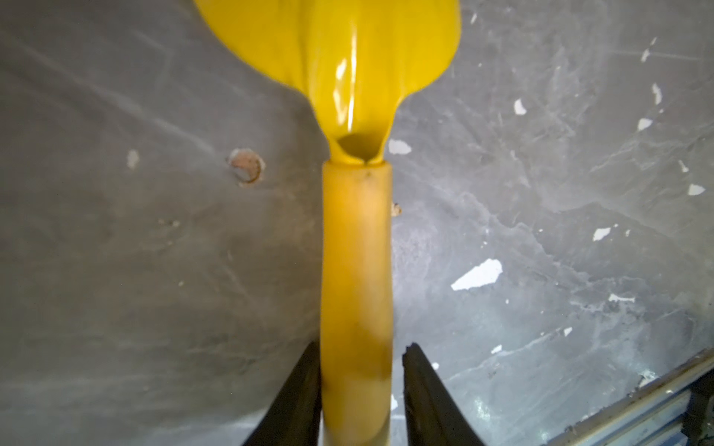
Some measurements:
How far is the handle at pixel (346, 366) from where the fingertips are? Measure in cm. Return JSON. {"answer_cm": 2.6}
